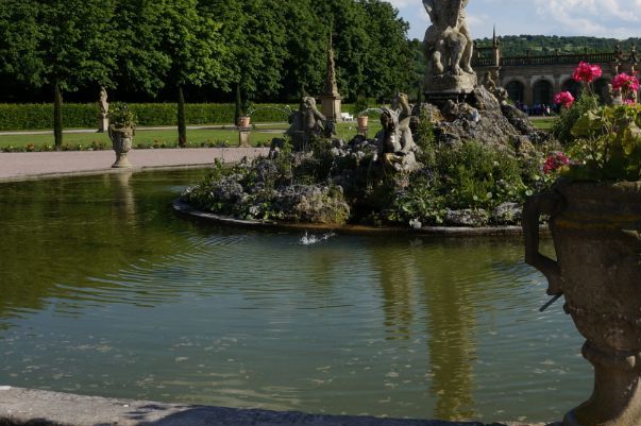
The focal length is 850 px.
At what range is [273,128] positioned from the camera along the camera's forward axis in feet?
190

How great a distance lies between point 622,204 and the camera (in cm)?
403

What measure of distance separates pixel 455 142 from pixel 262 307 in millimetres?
7528

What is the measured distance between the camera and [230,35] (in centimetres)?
6410

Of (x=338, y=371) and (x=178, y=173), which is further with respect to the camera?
(x=178, y=173)

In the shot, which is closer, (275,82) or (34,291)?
(34,291)

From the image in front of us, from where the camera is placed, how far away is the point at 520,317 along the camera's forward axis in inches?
317

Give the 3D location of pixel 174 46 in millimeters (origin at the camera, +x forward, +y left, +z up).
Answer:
(59950, 10192, 11763)

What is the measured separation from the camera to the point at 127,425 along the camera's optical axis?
489 centimetres

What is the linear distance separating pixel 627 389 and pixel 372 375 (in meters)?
2.49

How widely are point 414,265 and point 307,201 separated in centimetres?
360

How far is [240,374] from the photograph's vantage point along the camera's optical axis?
6.68 metres

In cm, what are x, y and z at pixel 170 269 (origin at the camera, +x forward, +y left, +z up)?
(1086, 184, -68)

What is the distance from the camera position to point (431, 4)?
751 inches

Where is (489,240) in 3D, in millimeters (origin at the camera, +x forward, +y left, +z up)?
(12323, -2451, -392)

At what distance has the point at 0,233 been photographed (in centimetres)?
1405

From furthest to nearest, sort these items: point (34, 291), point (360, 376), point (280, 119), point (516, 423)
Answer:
point (280, 119) → point (34, 291) → point (360, 376) → point (516, 423)

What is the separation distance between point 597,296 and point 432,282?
18.4 feet

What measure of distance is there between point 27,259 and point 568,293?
29.5 ft

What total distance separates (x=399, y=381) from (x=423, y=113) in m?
10.9

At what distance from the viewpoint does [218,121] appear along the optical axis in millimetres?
61920

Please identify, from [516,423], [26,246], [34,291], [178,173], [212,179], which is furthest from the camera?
[178,173]

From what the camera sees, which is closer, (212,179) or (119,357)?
(119,357)
